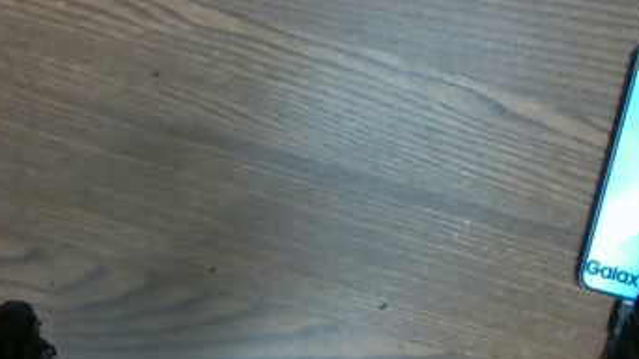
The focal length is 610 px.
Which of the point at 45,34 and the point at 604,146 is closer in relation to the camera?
the point at 45,34

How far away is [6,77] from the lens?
348 millimetres

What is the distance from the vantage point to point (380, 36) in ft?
1.184

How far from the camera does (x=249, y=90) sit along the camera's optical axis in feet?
1.174

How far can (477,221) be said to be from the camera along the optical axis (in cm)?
37.4

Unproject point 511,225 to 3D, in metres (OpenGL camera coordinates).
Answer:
(0.119, -0.028, -0.376)

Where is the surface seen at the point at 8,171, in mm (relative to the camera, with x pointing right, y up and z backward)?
(-177, 5, -352)

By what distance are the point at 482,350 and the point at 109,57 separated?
0.936 feet

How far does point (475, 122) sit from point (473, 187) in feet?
0.132

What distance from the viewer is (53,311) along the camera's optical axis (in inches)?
14.17

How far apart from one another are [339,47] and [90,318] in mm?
214

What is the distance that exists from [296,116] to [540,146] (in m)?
0.153

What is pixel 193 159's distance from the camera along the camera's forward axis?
359 mm

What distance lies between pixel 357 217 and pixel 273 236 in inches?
2.02

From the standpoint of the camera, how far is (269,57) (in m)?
0.357

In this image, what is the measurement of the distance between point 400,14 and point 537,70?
3.65 inches

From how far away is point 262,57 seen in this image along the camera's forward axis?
35.7cm

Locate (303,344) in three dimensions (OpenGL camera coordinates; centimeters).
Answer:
(-0.9, -9.8, -37.2)

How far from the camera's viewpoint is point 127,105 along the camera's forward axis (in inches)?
13.92

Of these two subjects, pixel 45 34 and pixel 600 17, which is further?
pixel 600 17
